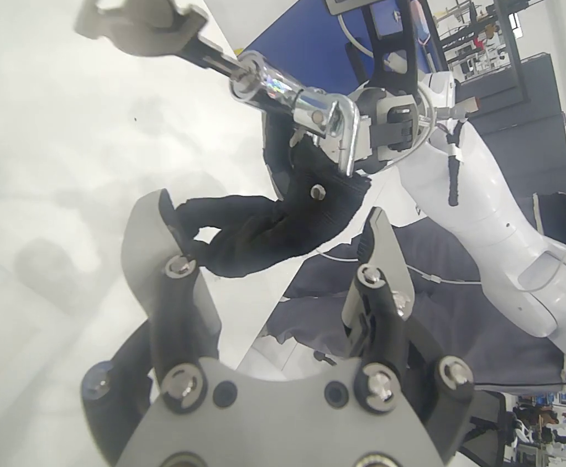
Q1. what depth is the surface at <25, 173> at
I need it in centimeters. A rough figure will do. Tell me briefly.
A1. Close to 24cm.

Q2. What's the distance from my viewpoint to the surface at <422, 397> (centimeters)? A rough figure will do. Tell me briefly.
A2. Looks like 7cm.

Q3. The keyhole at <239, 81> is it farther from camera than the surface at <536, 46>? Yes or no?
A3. No.

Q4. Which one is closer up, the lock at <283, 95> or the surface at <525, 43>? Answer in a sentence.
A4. The lock at <283, 95> is in front.

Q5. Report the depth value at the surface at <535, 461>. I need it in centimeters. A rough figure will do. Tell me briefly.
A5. Roughly 402cm from the viewpoint.

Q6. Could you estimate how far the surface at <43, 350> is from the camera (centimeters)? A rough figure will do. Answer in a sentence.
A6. It's about 24cm away.

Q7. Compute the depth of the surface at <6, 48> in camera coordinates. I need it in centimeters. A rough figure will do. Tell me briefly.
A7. About 23cm from the camera.

